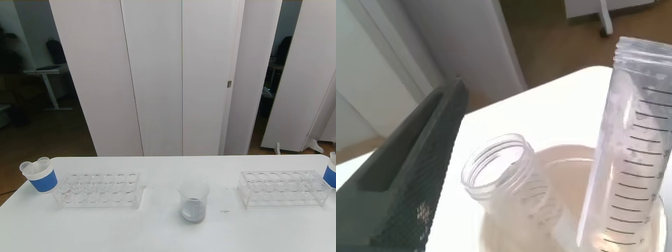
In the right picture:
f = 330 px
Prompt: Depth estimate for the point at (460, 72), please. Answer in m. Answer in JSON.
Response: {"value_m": 1.24}

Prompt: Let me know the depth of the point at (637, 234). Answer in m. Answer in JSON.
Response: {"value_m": 0.12}

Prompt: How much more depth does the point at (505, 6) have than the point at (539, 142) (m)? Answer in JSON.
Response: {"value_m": 1.37}

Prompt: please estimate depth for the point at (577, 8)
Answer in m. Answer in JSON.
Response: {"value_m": 1.36}

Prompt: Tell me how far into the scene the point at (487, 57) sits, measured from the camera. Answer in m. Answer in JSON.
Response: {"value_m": 1.10}

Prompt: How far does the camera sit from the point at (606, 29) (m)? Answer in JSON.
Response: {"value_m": 1.30}

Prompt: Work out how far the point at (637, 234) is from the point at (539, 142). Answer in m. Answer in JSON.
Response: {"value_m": 0.15}

